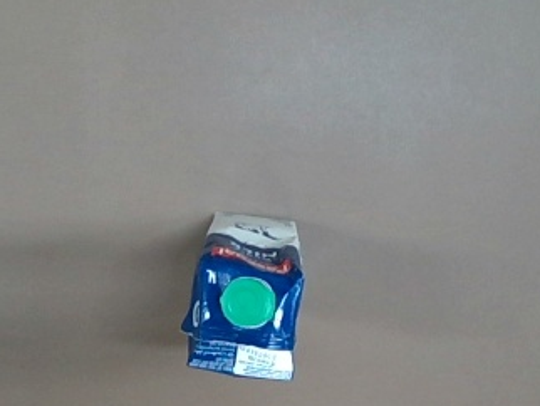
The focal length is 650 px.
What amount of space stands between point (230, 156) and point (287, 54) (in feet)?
0.34

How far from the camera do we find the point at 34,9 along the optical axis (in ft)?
1.91

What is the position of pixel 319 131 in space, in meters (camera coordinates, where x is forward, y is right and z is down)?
(0.600, 0.044, -0.063)

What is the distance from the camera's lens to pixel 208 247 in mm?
444

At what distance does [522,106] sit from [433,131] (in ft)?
0.27

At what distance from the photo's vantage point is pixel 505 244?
61.6 centimetres

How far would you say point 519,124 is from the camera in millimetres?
606

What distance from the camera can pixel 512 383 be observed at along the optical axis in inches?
24.74

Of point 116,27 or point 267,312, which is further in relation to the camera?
point 116,27

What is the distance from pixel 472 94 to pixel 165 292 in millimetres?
334

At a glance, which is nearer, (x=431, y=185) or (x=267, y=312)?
(x=267, y=312)

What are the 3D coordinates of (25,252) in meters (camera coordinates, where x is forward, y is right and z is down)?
(0.600, -0.230, 0.047)

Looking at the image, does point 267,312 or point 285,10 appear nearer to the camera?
point 267,312

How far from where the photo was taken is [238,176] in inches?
23.66

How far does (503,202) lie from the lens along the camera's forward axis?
61.2 centimetres

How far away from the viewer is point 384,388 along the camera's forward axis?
62.4cm

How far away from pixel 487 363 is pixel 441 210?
15.8cm

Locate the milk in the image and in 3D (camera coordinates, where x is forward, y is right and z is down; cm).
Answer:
(245, 297), at (40.3, -1.5, 5.9)
